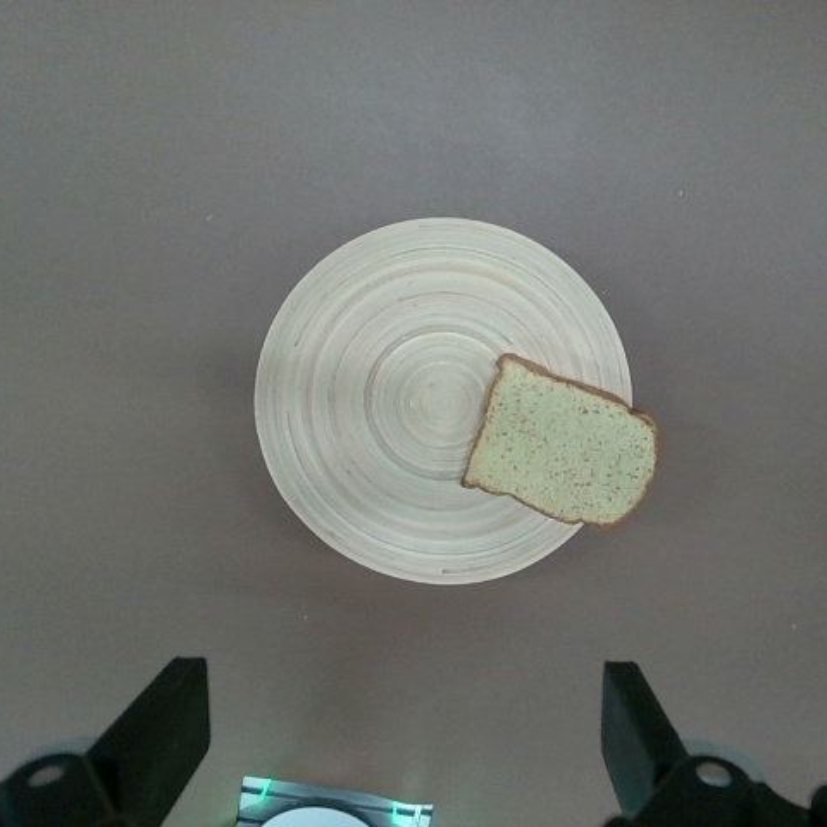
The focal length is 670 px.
### Please find the distance between the round beige plate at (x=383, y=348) and the gripper's fingertips. [centimeters]
40.4 cm in a straight line.

### Work out how much the end effector should move sideways and vertically to point at the bread slice at (x=562, y=447). [centimeters]
Adjust 9.8 cm right and 0.9 cm up.

### how far is the bread slice at (x=562, y=447) in front of gripper along the direction its pointing
[centimeters]
About 36.9 cm.

